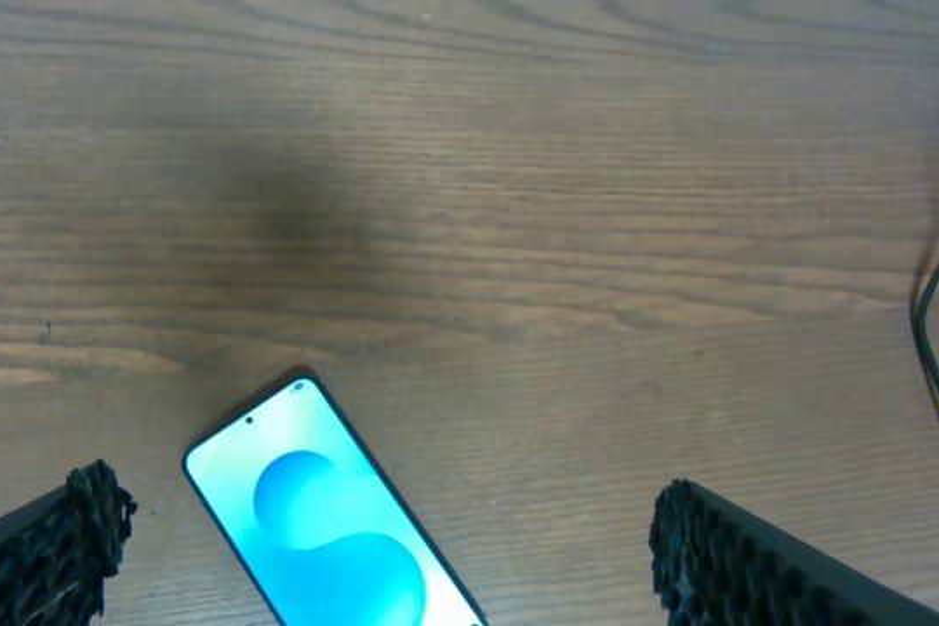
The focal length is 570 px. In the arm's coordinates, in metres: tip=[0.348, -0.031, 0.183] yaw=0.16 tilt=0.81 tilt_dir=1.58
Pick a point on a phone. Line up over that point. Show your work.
Phone: at (336, 550)
Going straight down, the gripper lands at: (324, 514)
Gap right in the image ≈ 0.006 m
Gap up in the image ≈ -0.015 m
Image right, in the arm's axes = (cos(yaw), sin(yaw)) = (cos(0.16), sin(0.16)) = (0.987, 0.159)
Image up, in the arm's axes = (-sin(yaw), cos(yaw)) = (-0.159, 0.987)
Move = gap right · image right + gap up · image up = 0.006 · (0.987, 0.159) + (-0.015) · (-0.159, 0.987) = (0.008, -0.014) m
Goal = tip + move = (0.348, -0.031) + (0.008, -0.014) = (0.356, -0.045) m
Distance to move = √(0.008² + (-0.014)²) = 0.016 m
Lined up before the move (within 0.02 m)? 0.016 < 0.02, so yes
